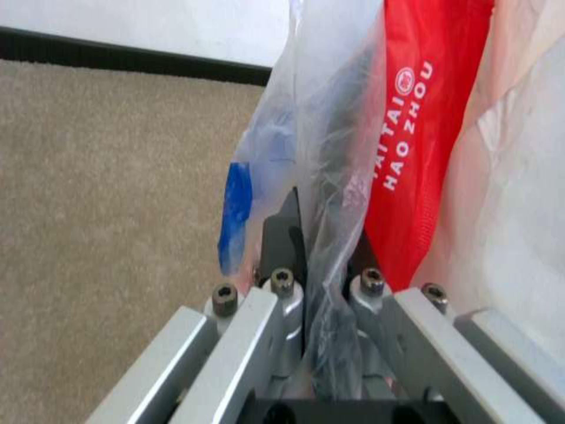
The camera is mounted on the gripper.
[request] Let me check the distance from pixel (176, 110) to pixel (136, 143). Answer in cm.
[reply] 11.7
[request] What is the true 3D distance from pixel (75, 324) to pixel (18, 307) (cm)?
[reply] 7.8
[request] Pick the farther one: pixel (74, 208) or pixel (57, 360).
[reply] pixel (74, 208)
